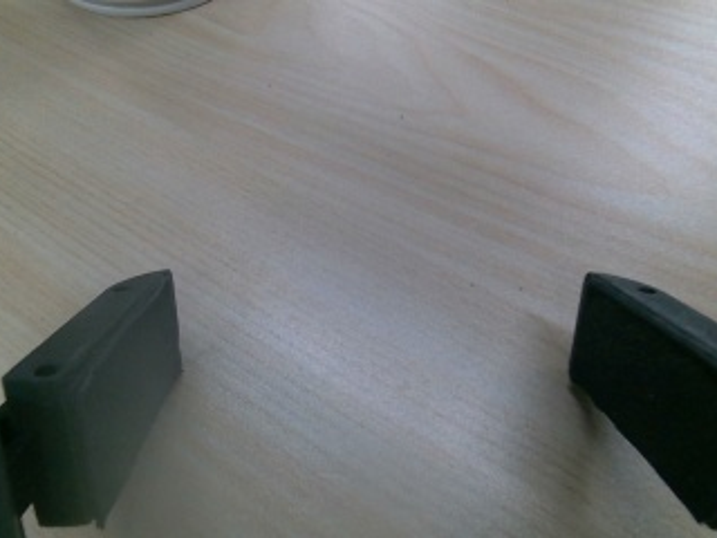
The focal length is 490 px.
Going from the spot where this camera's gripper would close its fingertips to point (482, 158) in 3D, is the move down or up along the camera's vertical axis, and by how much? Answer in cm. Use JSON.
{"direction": "up", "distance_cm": 3.6}

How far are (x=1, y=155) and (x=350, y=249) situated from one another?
98mm

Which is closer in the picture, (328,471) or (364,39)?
(328,471)

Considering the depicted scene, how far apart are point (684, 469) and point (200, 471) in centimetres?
7.7

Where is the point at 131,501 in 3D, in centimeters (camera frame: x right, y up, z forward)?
(-4.2, -4.3, 8.8)

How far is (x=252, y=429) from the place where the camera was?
0.312 ft

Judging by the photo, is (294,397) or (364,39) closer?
(294,397)

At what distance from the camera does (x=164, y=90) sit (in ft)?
0.453

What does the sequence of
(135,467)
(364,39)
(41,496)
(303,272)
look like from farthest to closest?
(364,39), (303,272), (135,467), (41,496)

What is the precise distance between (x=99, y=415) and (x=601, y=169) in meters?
0.128

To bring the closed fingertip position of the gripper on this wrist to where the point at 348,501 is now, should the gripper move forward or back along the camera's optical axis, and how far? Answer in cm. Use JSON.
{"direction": "back", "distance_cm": 2.3}

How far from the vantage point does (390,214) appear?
121 mm

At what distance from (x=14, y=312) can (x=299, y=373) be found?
6.5cm

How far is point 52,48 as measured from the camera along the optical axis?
0.477 feet

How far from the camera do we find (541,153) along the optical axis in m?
0.132

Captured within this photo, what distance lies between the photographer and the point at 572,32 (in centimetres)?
15.7

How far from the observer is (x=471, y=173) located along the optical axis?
12.8 centimetres

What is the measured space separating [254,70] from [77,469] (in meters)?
0.119

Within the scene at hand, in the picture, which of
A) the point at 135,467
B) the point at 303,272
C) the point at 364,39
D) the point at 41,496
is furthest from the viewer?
the point at 364,39

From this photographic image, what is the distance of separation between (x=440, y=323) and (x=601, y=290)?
0.037 meters

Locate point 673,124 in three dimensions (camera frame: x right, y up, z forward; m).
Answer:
(0.088, 0.040, 0.140)

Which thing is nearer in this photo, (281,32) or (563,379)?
(563,379)

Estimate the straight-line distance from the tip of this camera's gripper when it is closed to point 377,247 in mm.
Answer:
12

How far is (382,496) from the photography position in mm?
91

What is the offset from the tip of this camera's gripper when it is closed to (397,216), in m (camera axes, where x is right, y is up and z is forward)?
(0.007, 0.019, 0.008)

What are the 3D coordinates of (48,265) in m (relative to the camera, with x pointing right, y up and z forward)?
(-0.073, 0.001, 0.110)

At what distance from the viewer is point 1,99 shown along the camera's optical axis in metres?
0.134
